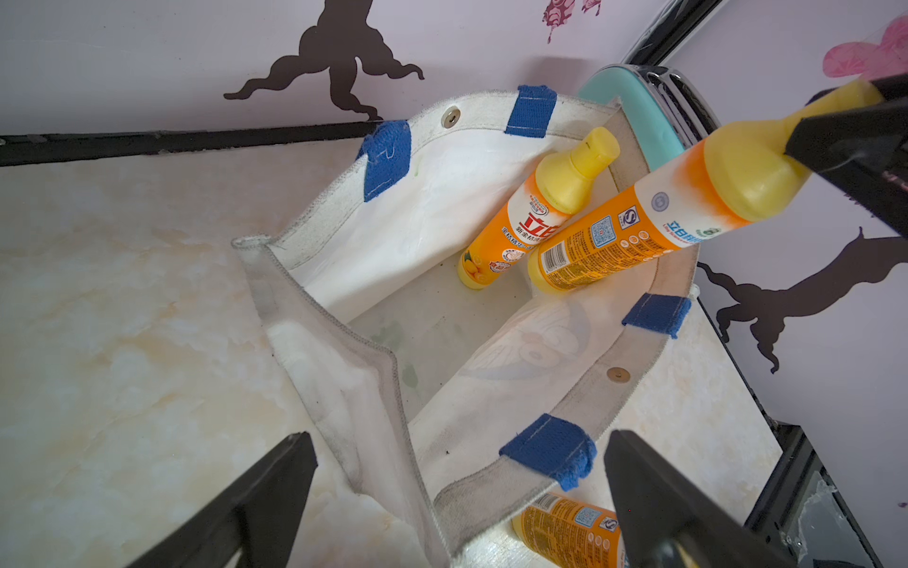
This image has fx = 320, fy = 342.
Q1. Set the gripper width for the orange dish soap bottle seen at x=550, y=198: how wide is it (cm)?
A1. roughly 5.0 cm

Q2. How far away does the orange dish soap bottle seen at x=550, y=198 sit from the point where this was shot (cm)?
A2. roughly 26.9 cm

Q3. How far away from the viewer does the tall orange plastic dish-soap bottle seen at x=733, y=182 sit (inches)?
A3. roughly 6.6 in

